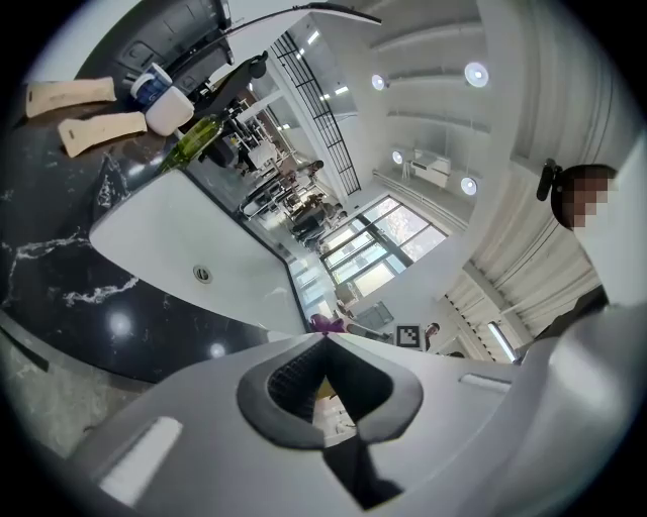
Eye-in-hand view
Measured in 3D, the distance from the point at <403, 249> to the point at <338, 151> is 4.19m.
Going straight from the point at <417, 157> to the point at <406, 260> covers 3.42m.
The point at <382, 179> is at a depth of 5.36m.
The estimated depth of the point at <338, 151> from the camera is 4.95m.
